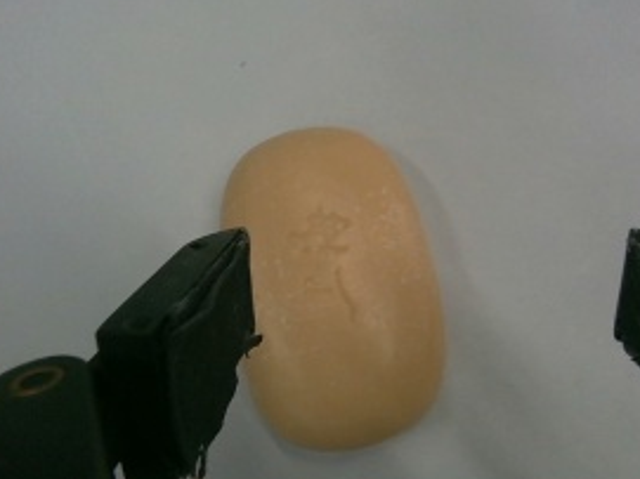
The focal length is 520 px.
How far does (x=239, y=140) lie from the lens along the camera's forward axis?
0.591 ft

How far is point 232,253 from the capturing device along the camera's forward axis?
3.56 inches

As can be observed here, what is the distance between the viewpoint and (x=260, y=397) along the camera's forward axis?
13.5cm

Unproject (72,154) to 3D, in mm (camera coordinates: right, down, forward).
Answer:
(-82, -29, 185)

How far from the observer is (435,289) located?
5.58 inches

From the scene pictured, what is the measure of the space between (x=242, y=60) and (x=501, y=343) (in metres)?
0.13

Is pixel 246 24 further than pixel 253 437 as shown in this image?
Yes

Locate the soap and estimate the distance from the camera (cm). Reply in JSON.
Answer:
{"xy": [341, 286], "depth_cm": 13.4}

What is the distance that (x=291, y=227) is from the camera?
0.462ft

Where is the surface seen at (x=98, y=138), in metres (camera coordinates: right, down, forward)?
(-0.075, -0.035, 0.186)

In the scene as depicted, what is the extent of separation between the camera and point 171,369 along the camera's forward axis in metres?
0.07

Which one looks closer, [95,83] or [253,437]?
[253,437]

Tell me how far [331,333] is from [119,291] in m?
0.07

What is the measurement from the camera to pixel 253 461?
0.15 meters

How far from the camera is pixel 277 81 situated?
0.18 meters

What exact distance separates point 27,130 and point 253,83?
7.8 centimetres

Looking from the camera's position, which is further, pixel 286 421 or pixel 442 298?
pixel 442 298
